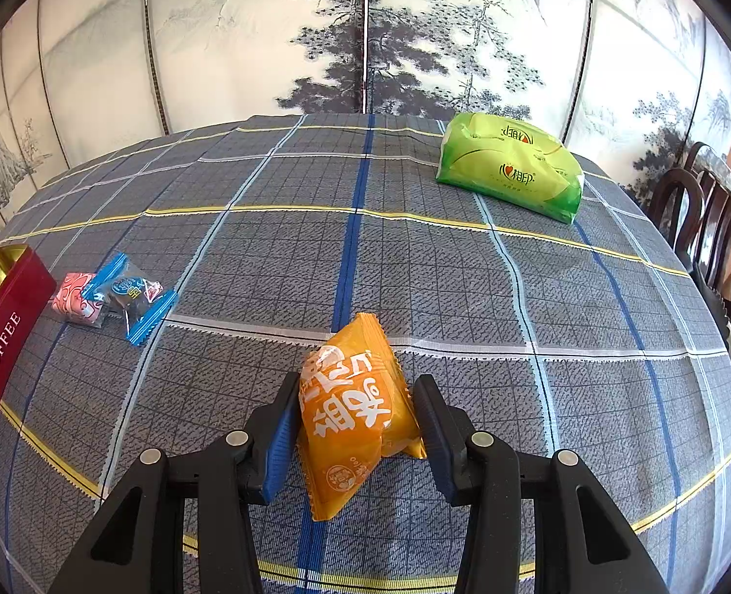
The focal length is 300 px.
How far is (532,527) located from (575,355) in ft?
0.321

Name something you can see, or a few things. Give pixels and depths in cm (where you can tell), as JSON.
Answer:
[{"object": "orange snack packet", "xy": [352, 413], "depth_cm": 8.6}, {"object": "pink candy", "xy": [76, 298]}, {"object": "green tissue pack", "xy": [513, 169], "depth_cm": 21.1}, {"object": "plaid tablecloth", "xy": [405, 276], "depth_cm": 17.1}]

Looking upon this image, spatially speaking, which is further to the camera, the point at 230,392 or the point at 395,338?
the point at 395,338

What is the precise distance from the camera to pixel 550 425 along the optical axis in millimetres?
113

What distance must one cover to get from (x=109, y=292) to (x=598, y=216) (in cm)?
43.5

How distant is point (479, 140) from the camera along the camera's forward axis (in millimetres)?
214

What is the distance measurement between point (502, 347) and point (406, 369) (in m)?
0.053

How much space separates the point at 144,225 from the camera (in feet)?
0.679

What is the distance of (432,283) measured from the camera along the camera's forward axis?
16.9 centimetres

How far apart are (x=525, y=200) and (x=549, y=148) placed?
0.213 feet

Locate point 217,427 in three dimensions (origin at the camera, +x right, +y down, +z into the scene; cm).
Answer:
(-6.4, 5.6, 11.0)

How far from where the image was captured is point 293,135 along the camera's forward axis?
1.095 ft

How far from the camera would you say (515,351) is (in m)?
0.140

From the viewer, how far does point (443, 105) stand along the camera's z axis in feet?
1.664

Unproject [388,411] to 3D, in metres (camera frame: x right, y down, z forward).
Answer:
(0.007, 0.036, 0.089)

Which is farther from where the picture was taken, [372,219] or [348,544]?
[372,219]

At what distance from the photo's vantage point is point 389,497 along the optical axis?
95 mm
